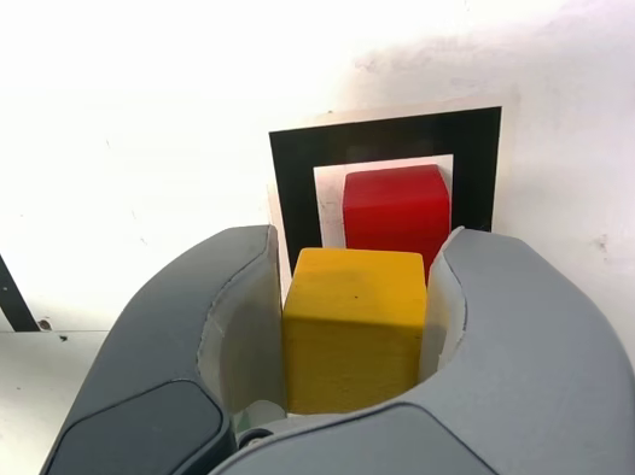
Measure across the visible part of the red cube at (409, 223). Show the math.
Physical span ≈ 4.0 cm
Endpoints: (344, 223), (449, 223)
Span in pixels = 449 - 344 = 105 px
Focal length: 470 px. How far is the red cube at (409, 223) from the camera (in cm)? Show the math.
Distance from the camera = focal length × physical span / span in pixels = 470 × 4.0 / 105 = 17.9 cm
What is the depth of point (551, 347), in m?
0.070
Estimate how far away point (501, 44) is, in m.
0.179
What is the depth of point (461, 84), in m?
0.189
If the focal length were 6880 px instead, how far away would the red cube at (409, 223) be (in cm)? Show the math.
Distance from the camera = focal length × physical span / span in pixels = 6880 × 4.0 / 105 = 262.1 cm
